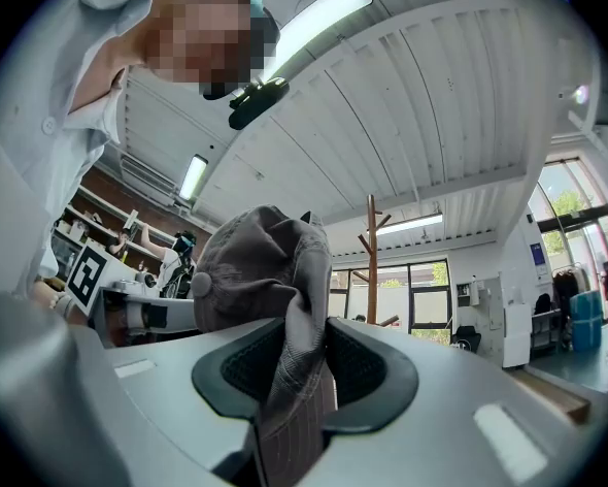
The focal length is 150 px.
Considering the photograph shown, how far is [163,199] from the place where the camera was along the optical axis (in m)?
2.761

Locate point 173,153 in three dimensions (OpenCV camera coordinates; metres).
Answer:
(-2.170, -1.504, 1.929)

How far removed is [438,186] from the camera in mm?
1719

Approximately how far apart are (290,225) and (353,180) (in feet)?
7.476

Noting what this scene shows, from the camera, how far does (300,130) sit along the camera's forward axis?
61.21 inches

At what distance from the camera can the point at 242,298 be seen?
4.18 inches

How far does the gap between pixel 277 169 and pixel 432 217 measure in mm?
2343

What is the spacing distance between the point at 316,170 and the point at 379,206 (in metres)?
1.143

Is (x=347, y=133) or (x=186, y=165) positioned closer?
(x=347, y=133)

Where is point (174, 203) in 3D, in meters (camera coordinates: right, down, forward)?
(-2.915, -0.899, 2.870)

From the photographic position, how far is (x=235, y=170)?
2.258 metres

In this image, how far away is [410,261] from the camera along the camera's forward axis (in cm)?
359.0

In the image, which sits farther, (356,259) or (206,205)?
(356,259)

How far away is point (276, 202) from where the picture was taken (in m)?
2.865

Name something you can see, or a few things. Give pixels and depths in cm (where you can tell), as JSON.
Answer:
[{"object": "cap", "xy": [259, 276]}, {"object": "distance", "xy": [371, 260], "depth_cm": 57.6}]

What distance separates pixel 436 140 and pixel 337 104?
117.3 cm

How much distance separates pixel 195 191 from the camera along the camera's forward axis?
9.010ft

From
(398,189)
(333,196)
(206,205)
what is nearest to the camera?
(398,189)
